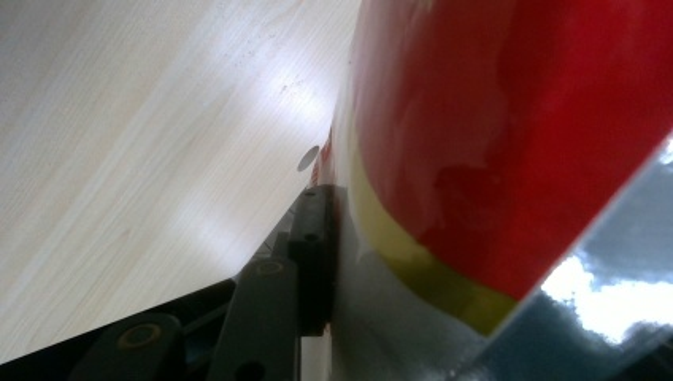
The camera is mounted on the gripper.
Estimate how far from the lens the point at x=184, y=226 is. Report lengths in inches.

12.1 in

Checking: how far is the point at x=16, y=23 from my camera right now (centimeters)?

13.8 cm

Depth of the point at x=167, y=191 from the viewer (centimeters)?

26.5 cm

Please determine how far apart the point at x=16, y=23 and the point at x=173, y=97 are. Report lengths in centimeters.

8.9 cm

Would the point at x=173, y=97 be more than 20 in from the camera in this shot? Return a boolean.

False

